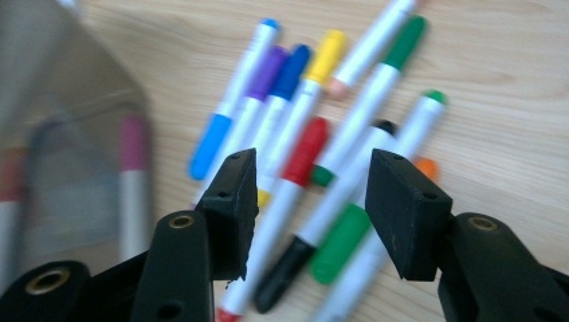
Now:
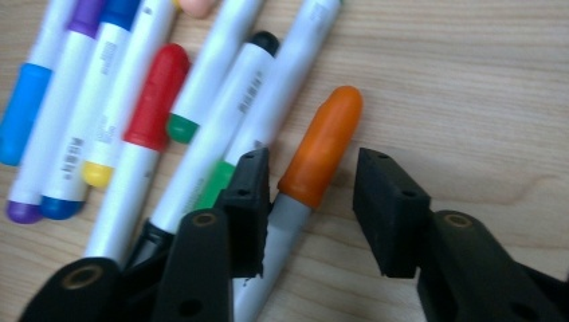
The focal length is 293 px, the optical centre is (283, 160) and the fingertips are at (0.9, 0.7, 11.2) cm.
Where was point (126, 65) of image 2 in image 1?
[288, 126]
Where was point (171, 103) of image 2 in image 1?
[315, 157]
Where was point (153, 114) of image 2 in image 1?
[304, 163]
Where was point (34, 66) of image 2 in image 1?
[222, 117]
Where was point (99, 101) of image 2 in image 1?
[267, 148]
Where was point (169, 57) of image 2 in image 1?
[318, 125]
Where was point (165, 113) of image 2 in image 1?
[311, 163]
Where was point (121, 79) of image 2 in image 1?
[284, 136]
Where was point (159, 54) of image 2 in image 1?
[310, 122]
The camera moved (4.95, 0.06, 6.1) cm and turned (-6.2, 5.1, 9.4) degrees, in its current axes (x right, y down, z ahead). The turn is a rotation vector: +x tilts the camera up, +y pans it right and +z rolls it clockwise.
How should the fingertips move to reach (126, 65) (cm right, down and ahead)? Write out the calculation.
Match in image 1: (288, 126)
Lens distortion: small
Without the rotation = (288, 126) rotated by (6.2, -5.1, -9.4) degrees = (253, 95)
Disparity in x = 253 − 126 = 127 px
Pixels from centre = 253 − 283 = -30 px
Depth = (focal length × move right − pixels from centre × move ahead) ÷ disparity = (293 × 4.95 − (-30) × 6.1) ÷ 127 = (1450.35 − (-183)) ÷ 127 = 1633.35 ÷ 127 = 12.9 cm
Right of the camera = (x − centre x) × depth ÷ focal length = (126 − 283) × 12.9 ÷ 293 = -6.9 cm
Down from the camera = (y − centre y) × depth ÷ focal length = (65 − 160) × 12.9 ÷ 293 = -4.2 cm
Offset = (right, down, depth) − fingertips = (-6.9, -4.2, 12.9) − (0.9, 0.7, 11.2) = (-7.8, -4.9, 1.7) cm
Between the fingers? no
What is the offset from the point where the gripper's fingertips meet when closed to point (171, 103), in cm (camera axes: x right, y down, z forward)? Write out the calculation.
Match in image 1: (315, 157)
Lens distortion: small
Without the rotation = (315, 157) rotated by (6.2, -5.1, -9.4) degrees = (286, 122)
Disparity in x = 286 − 171 = 115 px
Pixels from centre = 286 − 283 = 3 px
Depth = (focal length × move right − pixels from centre × move ahead) ÷ disparity = (293 × 4.95 − 3 × 6.1) ÷ 115 = (1450.35 − 18.3) ÷ 115 = 1432.05 ÷ 115 = 12.5 cm
Right of the camera = (x − centre x) × depth ÷ focal length = (171 − 283) × 12.5 ÷ 293 = -4.8 cm
Down from the camera = (y − centre y) × depth ÷ focal length = (103 − 160) × 12.5 ÷ 293 = -2.4 cm
Offset = (right, down, depth) − fingertips = (-4.8, -2.4, 12.5) − (0.9, 0.7, 11.2) = (-5.7, -3.1, 1.3) cm
Between the fingers? no
